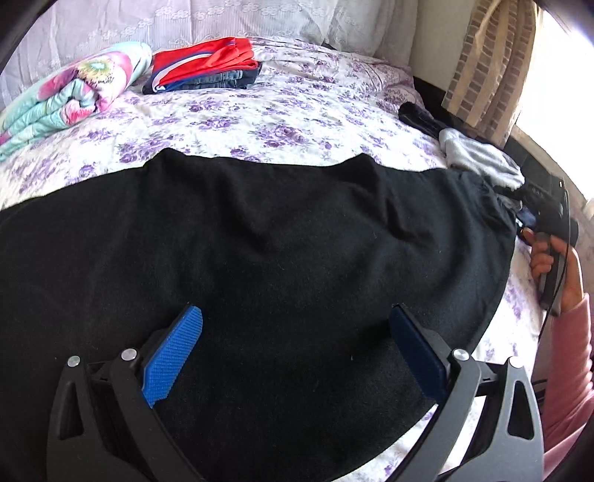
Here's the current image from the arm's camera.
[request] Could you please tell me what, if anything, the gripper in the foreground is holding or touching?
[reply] The gripper's jaws are open and not holding anything, though they are positioned over a black cloth.
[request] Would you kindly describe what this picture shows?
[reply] A black cloth is spread on a bed with a purple-flowered sheet, with folded fabrics near the back, an open gripper in the foreground, and a hand in a pink sleeve holding a black device on the right.
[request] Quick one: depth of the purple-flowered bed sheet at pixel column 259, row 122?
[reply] Estimated at 264 mm.
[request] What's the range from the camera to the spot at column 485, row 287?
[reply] Estimated at 145 mm.
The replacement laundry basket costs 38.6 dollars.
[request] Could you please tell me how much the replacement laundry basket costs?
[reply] The replacement laundry basket costs 38.6 dollars.
